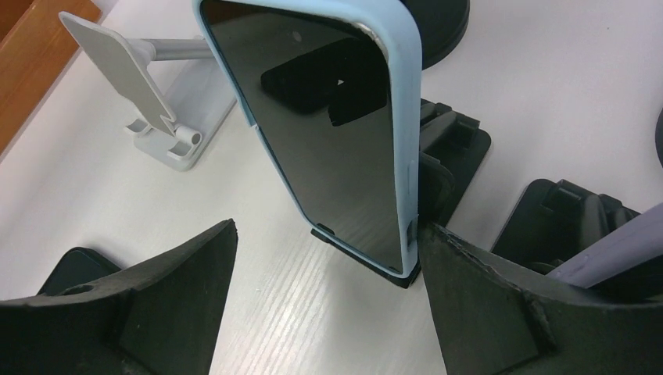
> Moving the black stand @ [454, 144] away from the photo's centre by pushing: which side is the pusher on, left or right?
left
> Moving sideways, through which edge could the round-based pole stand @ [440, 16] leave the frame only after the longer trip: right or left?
left
